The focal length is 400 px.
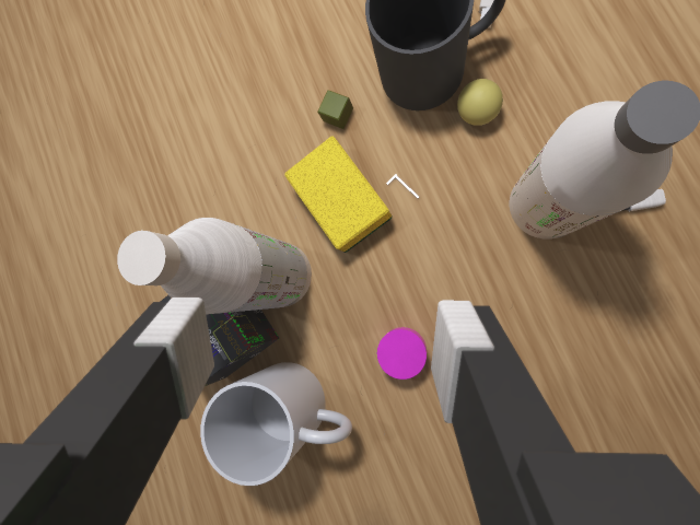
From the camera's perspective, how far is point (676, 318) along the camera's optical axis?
0.34 m

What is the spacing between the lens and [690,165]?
1.130ft

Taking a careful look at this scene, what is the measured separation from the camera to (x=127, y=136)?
1.527ft

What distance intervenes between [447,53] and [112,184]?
0.39m

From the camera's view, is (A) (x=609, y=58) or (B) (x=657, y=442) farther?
(A) (x=609, y=58)

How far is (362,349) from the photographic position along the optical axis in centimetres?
39.0

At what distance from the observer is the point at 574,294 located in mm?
355

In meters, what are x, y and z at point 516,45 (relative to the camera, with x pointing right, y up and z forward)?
(0.161, 0.209, 0.382)

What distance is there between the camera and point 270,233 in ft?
1.38

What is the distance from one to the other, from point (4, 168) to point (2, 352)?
0.23m

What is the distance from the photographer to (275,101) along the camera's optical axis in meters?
0.43

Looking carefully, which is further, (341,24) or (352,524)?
(341,24)

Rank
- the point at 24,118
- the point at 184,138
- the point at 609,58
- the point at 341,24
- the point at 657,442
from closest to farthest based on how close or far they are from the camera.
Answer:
the point at 657,442, the point at 609,58, the point at 341,24, the point at 184,138, the point at 24,118

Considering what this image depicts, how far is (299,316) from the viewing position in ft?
1.33

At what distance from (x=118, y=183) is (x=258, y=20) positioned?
0.24 m

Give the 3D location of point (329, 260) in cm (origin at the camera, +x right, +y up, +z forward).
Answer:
(-2.1, 0.2, 40.4)

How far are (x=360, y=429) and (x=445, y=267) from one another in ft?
0.58

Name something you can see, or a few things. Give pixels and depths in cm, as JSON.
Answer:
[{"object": "mug", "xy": [260, 424], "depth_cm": 40.1}, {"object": "cylinder", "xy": [401, 353], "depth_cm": 35.8}, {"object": "hex key", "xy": [403, 184], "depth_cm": 39.2}, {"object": "ball", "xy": [480, 102], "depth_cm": 34.8}, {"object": "sponge", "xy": [338, 195], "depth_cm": 37.1}, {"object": "block", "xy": [335, 109], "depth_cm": 38.9}]
